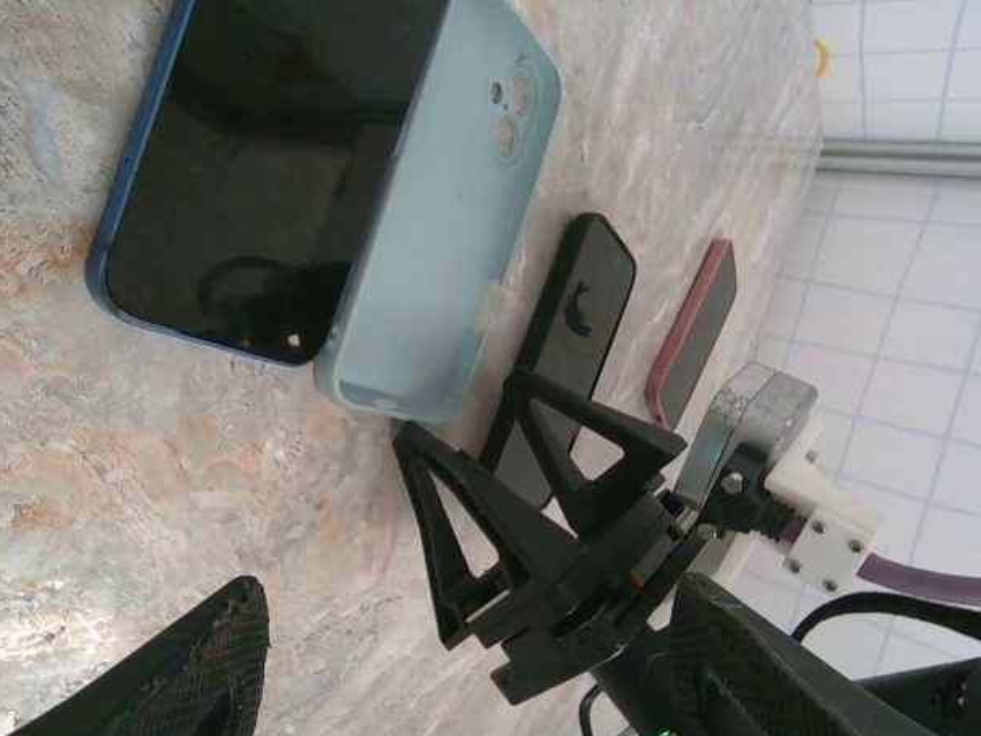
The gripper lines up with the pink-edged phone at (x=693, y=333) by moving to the right.
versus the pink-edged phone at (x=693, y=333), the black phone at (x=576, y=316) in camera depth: closer
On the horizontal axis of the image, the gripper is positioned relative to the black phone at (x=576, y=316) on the left.
